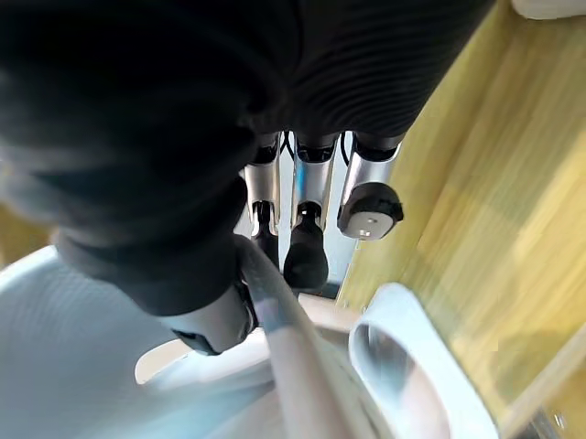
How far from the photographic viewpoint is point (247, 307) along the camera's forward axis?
3.40 inches

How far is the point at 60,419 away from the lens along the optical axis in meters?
0.12

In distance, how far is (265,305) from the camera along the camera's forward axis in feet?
0.23

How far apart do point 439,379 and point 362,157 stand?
0.692ft

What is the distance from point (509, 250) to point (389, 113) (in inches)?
7.33

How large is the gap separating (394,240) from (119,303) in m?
0.33

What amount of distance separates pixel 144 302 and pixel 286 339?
1.33 inches

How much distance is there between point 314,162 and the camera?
0.11 m

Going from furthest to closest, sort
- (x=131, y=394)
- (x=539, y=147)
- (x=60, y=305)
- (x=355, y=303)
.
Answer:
(x=355, y=303)
(x=539, y=147)
(x=131, y=394)
(x=60, y=305)

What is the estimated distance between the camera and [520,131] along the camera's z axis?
208mm

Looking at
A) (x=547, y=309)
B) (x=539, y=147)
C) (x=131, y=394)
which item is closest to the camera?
(x=131, y=394)

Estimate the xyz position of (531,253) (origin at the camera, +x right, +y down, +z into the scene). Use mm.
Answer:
(158, 14, 176)

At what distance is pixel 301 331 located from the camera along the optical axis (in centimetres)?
6.4

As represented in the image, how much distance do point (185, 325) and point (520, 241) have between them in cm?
21.9

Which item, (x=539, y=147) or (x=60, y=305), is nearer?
(x=60, y=305)

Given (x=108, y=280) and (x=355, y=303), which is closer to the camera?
(x=108, y=280)

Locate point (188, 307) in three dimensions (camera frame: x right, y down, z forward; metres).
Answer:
(-0.024, 0.019, 0.068)

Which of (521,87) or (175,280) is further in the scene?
(521,87)

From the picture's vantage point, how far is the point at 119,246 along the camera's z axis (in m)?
0.05

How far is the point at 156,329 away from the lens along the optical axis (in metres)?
0.14

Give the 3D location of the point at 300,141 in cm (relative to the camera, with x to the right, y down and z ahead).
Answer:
(0.6, -3.4, 10.2)

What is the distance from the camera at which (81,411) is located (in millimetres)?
125
